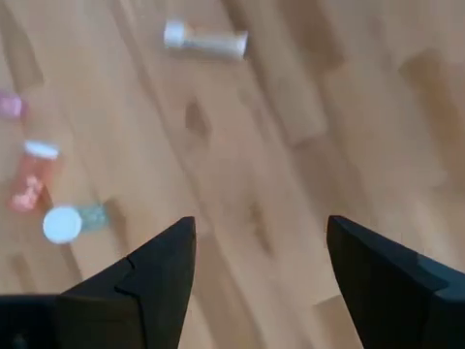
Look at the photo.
Query: Would tapping the orange-pink bottle at (30, 174) from the right move it closer to the middle of the image?
Result: no
Query: Should the operator aim the camera further left or right to frame the orange-pink bottle at (30, 174) in the middle?
Result: left
